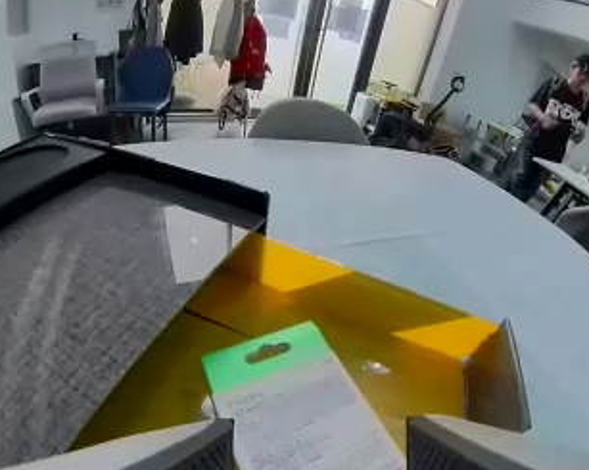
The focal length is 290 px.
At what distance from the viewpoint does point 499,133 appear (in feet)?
12.42

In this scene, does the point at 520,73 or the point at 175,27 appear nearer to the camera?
the point at 175,27

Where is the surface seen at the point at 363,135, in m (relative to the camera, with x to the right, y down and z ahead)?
(0.166, -0.249, 0.697)

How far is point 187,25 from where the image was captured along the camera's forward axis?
2.40m

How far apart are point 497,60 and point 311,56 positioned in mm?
2987

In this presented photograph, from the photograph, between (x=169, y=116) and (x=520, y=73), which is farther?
(x=520, y=73)

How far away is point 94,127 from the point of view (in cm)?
226.3

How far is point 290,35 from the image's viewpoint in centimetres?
314.7

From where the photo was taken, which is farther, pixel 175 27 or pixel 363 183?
pixel 175 27

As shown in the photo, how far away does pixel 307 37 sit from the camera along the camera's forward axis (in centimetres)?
321.1

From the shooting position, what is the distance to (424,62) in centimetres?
378.6

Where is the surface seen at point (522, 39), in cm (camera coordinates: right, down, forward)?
(353.7, -333.9, 351.8)

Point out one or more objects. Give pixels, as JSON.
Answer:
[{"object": "bandage box", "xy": [313, 455]}]

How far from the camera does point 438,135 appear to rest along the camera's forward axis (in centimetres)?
339.5

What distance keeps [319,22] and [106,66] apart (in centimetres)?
233.6

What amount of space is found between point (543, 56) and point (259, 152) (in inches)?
245.67

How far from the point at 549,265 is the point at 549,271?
2.1 centimetres

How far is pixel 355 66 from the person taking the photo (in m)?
3.59
